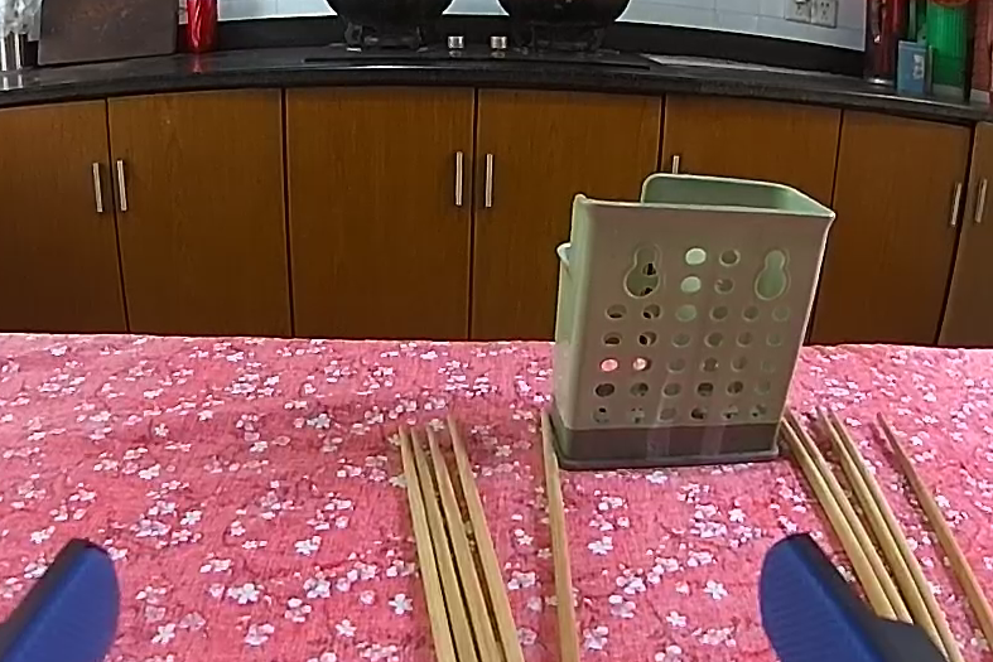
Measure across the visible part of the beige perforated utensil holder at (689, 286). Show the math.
Physical size ≈ 15.3 cm
Edges: (684, 462), (698, 177)
Size in the image = √((698 - 684)² + (462 - 177)²) = 285 px
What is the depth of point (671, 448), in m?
0.395
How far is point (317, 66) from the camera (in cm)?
142.7
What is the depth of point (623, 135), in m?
1.478
